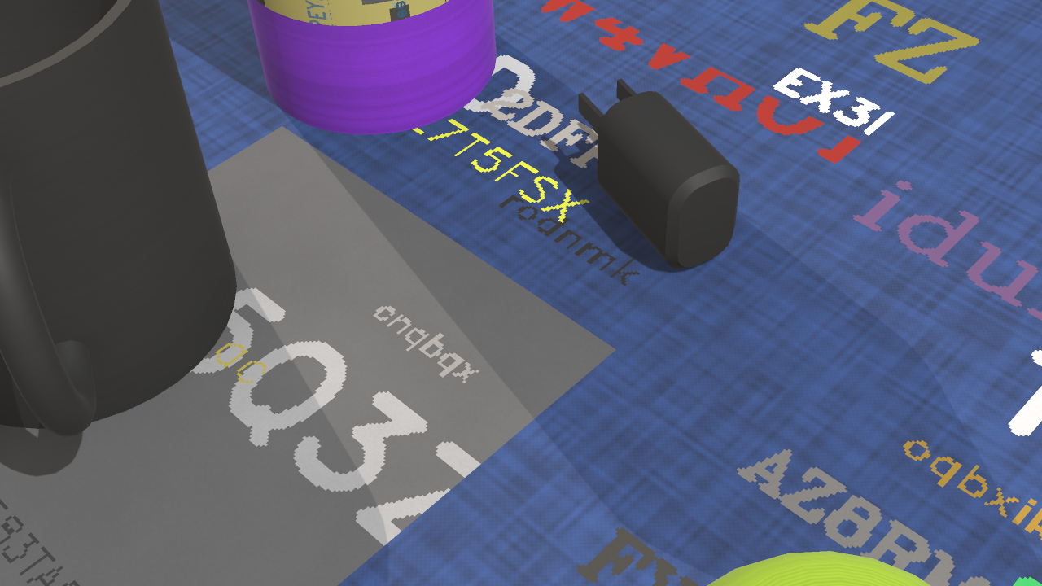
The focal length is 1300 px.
Under 30 inches from the camera, pixel (203, 126)?
Yes.

Along the camera's optical axis, how much farther is pixel (747, 226) than pixel (356, 544)?
Approximately 2.6 inches.

Depth of the charger at (664, 176) from the viewer?
Approximately 13.2 inches.

In three-dimensional space, how far apart are pixel (356, 544) and the charger at (664, 176)?
Approximately 4.8 inches.

What's the camera depth reading for pixel (55, 54)?
Approximately 10.3 inches.

Is pixel (365, 5) less than 10 inches from the camera?
No.

How much further away from here is pixel (795, 127) than pixel (202, 368)?
Approximately 2.2 inches.

